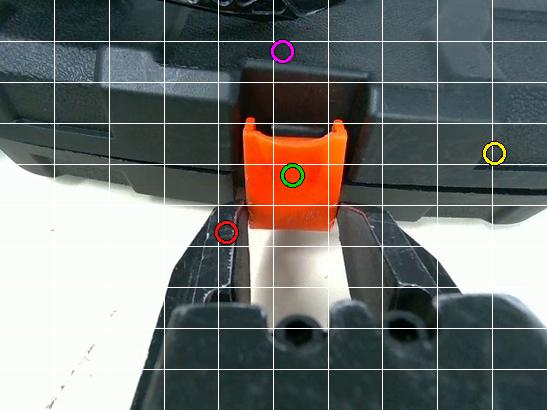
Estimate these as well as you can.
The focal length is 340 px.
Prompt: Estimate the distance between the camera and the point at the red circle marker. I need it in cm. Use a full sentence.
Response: By my estimate, the point at the red circle marker is 8.1 centimeters from the camera.

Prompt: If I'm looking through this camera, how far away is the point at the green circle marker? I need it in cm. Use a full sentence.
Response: The point at the green circle marker sits 9.9 centimeters from the camera.

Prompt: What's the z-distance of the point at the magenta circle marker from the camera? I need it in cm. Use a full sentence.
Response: The distance between the lens and the point at the magenta circle marker is 9.8 centimeters.

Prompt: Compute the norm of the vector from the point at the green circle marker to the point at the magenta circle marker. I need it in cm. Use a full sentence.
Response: The distance of the point at the green circle marker from the point at the magenta circle marker is about 3.6 centimeters.

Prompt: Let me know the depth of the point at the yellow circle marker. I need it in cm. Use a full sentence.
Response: Looking through the camera, the point at the yellow circle marker is about 10.5 centimeters away.

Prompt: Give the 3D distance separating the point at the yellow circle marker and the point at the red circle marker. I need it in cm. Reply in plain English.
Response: Straight-line distance, the point at the yellow circle marker to the point at the red circle marker: 8.6 centimeters.

